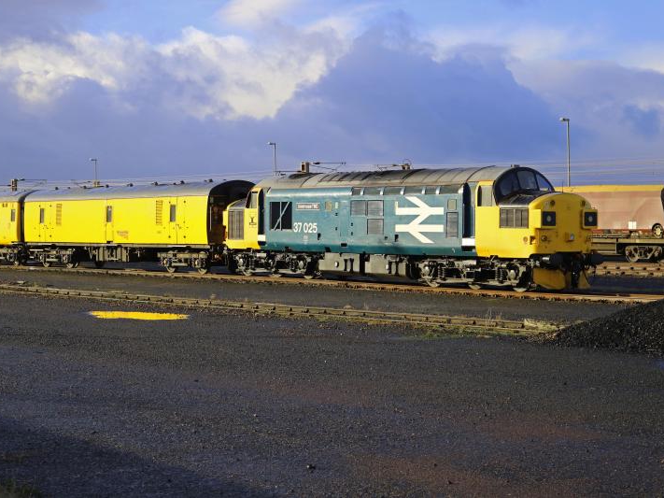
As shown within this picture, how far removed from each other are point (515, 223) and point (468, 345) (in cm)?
917

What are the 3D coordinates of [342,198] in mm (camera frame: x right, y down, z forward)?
(330, -1624, 27807)

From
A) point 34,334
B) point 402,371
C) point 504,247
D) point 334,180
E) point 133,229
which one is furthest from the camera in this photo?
point 133,229

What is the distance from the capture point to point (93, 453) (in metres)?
8.05

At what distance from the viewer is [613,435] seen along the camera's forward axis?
878 centimetres

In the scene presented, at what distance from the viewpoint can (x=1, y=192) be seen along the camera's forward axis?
43706 mm

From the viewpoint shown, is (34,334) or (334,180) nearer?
(34,334)

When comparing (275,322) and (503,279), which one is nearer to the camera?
(275,322)

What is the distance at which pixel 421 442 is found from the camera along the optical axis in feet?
28.0

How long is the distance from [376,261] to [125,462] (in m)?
19.8

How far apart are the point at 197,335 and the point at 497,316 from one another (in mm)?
6888

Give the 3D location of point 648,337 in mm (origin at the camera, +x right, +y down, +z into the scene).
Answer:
(5217, 1462, 14322)

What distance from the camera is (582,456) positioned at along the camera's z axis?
802 centimetres

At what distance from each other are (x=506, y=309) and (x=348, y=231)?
8158 millimetres

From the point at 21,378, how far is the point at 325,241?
1701 cm

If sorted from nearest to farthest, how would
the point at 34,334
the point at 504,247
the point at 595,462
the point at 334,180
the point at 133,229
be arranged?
the point at 595,462 → the point at 34,334 → the point at 504,247 → the point at 334,180 → the point at 133,229

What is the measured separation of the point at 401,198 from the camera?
2623 cm

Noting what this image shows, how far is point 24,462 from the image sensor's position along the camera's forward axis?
7702 mm

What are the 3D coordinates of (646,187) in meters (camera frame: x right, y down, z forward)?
(14.70, -2.88, 40.58)

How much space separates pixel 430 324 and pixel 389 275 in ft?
31.9

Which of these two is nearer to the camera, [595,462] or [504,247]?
[595,462]

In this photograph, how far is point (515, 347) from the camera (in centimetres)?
1464

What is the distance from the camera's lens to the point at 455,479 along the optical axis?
7.32 meters
